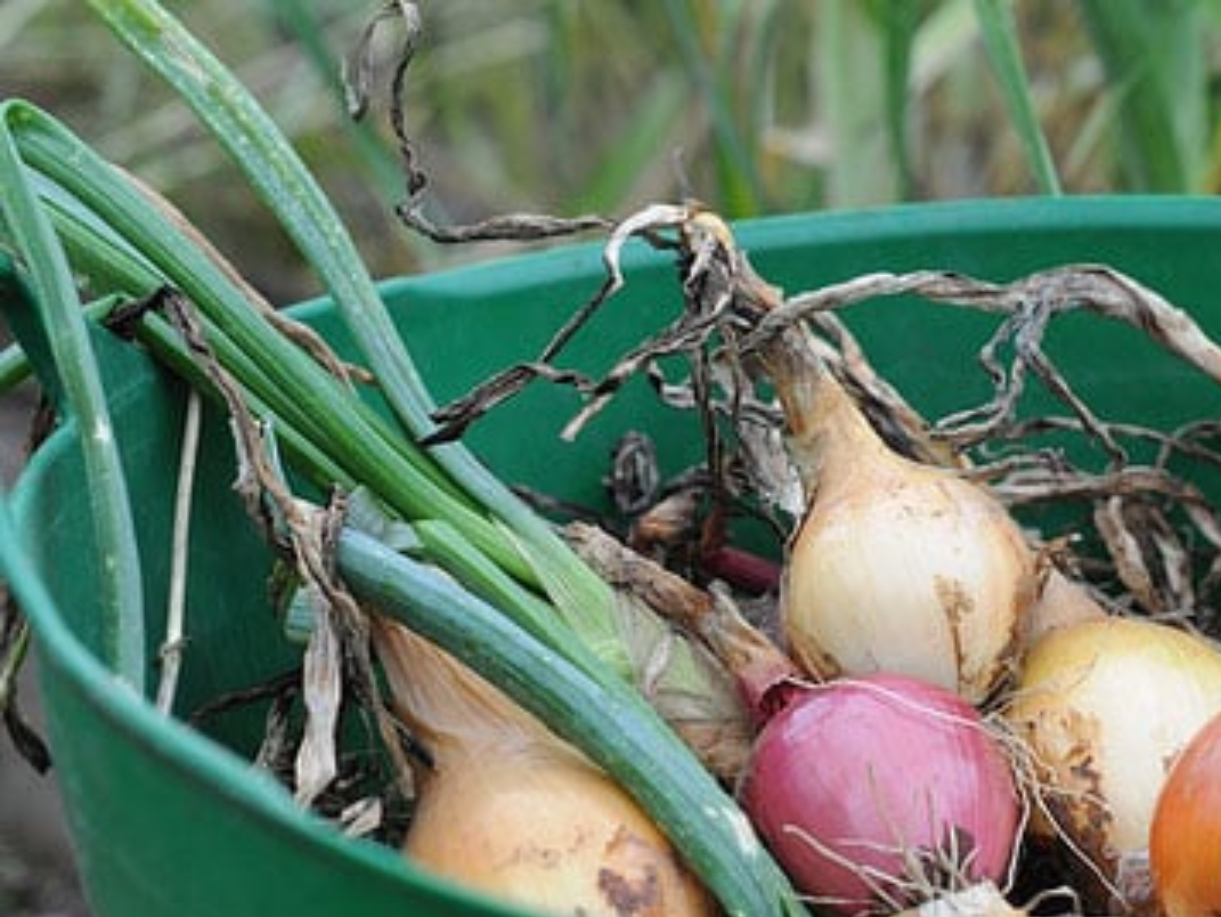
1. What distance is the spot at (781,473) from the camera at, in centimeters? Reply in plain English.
It's 102.4 centimeters away.
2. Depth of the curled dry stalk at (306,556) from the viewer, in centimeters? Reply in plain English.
Somewhere near 88.3 centimeters.
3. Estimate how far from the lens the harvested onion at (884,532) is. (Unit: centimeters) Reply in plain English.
About 95.7 centimeters.
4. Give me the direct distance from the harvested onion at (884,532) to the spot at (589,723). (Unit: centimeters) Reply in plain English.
approx 11.5 centimeters
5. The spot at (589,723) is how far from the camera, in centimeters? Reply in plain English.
Estimated at 87.3 centimeters.
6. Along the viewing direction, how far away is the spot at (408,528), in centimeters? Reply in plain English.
Close to 92.8 centimeters.
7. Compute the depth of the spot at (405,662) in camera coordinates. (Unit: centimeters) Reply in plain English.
Roughly 91.2 centimeters from the viewpoint.
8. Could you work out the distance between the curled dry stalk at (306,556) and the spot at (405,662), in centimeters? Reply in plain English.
I get 4.3 centimeters.
